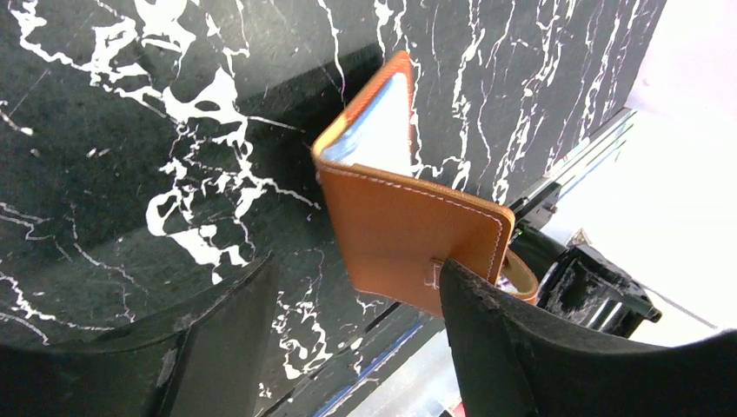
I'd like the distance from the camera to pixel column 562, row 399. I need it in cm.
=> 6.0 centimeters.
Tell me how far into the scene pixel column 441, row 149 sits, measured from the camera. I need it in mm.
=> 270 millimeters.
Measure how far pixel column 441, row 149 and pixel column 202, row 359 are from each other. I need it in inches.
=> 8.8 inches.
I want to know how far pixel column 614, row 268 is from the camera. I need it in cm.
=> 36.1 centimeters.
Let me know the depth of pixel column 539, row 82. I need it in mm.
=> 312 millimeters.
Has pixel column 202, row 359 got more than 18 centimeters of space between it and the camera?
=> No.
